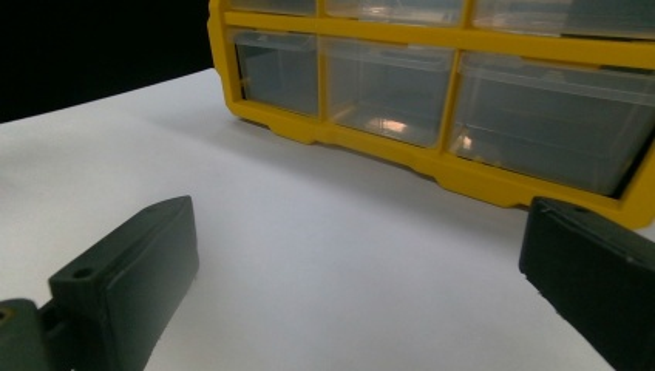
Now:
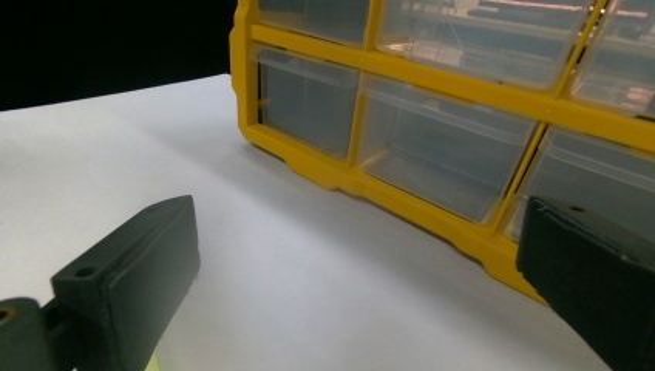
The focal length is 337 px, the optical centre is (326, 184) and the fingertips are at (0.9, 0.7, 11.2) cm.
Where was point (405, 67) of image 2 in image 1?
[350, 25]
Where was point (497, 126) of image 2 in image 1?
[425, 59]
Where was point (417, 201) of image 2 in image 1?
[380, 139]
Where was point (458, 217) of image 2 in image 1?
[413, 145]
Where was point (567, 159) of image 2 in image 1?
[479, 75]
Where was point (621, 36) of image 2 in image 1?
out of view
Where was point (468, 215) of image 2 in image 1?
[422, 143]
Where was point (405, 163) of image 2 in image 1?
[371, 114]
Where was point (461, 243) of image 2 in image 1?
[417, 166]
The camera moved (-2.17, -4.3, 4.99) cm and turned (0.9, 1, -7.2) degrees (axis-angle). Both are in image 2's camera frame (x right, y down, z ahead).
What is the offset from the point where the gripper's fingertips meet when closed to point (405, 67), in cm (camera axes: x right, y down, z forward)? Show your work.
In image 1: (350, 25)
Lens distortion: small
With the camera's turn undone = (350, 25) rotated by (-0.9, -1, 7.2) degrees = (363, 36)
Disparity in x = 363 − 405 = -42 px
Pixels from centre = 363 − 326 = 37 px
Depth = (focal length × move right − pixels from centre × move ahead) / disparity = (337 × (-2.17) − 37 × 4.99) / (-42) = (-731.29 − 184.63) / (-42) = -915.92 / (-42) = 21.8 cm
Right of the camera = (x − centre x) × depth / focal length = (405 − 326) × 21.8 / 337 = 5.1 cm
Down from the camera = (y − centre y) × depth / focal length = (67 − 184) × 21.8 / 337 = -7.6 cm
From the fingertips = (right, down, depth) − fingertips = (5.1, -7.6, 21.8) − (0.9, 0.7, 11.2) = (4.2, -8.3, 10.6) cm
Between the fingers? no
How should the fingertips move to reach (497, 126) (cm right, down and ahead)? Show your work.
In image 1: (425, 59)
Lens distortion: small
With the camera's turn undone = (425, 59) rotated by (-0.9, -1, 7.2) degrees = (433, 78)
Disparity in x = 433 − 497 = -64 px
Pixels from centre = 433 − 326 = 107 px
Depth = (focal length × move right − pixels from centre × move ahead) / disparity = (337 × (-2.17) − 107 × 4.99) / (-64) = (-731.29 − 533.93) / (-64) = -1265.22 / (-64) = 19.8 cm
Right of the camera = (x − centre x) × depth / focal length = (497 − 326) × 19.8 / 337 = 10.0 cm
Down from the camera = (y − centre y) × depth / focal length = (126 − 184) × 19.8 / 337 = -3.4 cm
From the fingertips = (right, down, depth) − fingertips = (10.0, -3.4, 19.8) − (0.9, 0.7, 11.2) = (9.1, -4.1, 8.6) cm
Between the fingers? no
